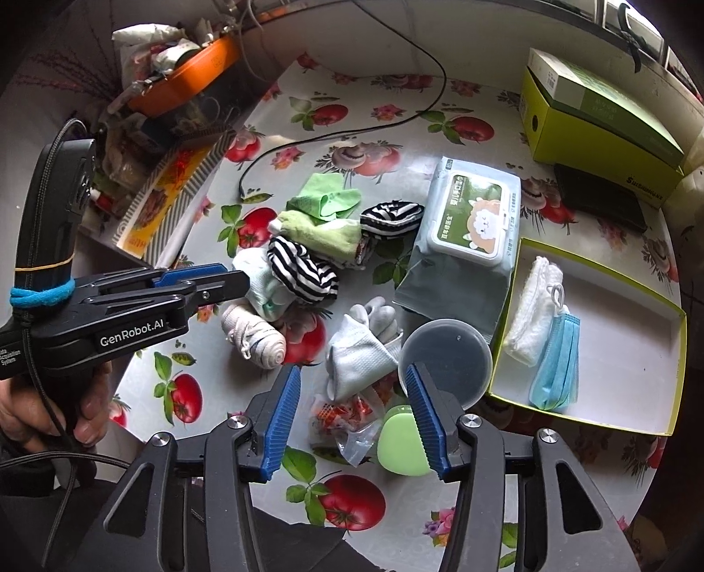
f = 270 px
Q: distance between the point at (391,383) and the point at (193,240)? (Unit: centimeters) 36.8 cm
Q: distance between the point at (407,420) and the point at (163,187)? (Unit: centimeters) 67.7 cm
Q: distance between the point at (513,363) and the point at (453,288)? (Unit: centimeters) 9.3 cm
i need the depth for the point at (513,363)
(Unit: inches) 8.3 in
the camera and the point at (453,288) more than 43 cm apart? Nope
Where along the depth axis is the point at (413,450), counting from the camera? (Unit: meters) 0.167 m
